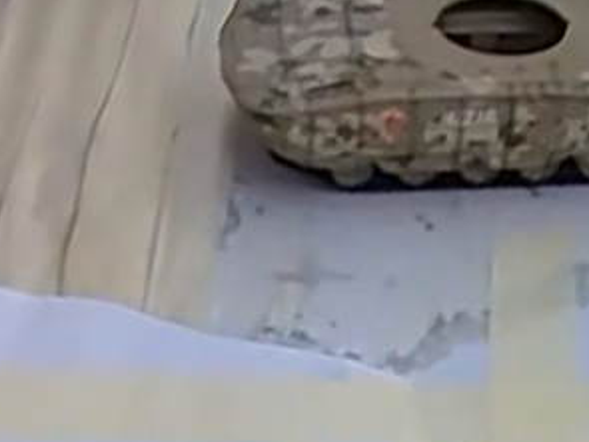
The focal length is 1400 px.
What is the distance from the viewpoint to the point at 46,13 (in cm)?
29.8

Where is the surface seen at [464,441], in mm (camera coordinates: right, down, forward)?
(26, 34, 216)

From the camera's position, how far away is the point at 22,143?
26.2 cm

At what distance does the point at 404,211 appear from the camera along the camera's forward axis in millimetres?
262

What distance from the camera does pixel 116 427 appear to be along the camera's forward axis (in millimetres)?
216

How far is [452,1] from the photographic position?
0.283m

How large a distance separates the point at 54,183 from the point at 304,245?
0.047m

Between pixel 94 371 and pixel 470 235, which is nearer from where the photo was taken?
pixel 94 371

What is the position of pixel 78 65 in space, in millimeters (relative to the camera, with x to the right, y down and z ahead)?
(-43, -31, 282)

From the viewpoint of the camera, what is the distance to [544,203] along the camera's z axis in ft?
0.866

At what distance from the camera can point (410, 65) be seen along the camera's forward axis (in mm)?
257

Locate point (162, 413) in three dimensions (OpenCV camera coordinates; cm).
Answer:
(-2.0, 3.0, 21.9)

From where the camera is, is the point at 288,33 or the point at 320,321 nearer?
the point at 320,321

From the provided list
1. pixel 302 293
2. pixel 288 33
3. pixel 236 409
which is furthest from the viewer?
pixel 288 33

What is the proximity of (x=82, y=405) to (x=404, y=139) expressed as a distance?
0.076 m

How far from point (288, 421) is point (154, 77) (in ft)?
0.292

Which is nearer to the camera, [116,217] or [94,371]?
[94,371]

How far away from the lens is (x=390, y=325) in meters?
0.235

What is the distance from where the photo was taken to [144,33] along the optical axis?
0.292m

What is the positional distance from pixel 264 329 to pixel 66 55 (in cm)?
8.1

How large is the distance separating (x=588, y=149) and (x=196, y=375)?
0.285ft

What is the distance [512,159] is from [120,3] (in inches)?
3.63

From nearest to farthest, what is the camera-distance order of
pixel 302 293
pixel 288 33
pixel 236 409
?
1. pixel 236 409
2. pixel 302 293
3. pixel 288 33
